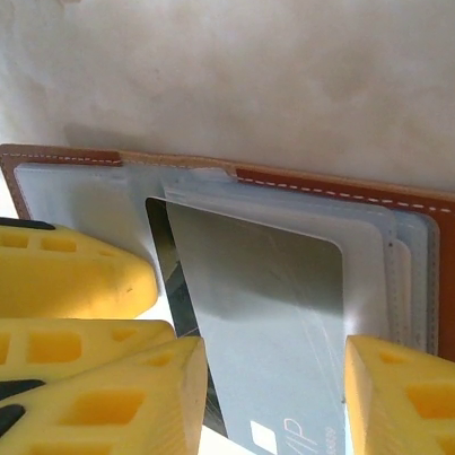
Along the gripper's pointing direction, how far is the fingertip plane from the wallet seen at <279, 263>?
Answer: 1.3 centimeters more.
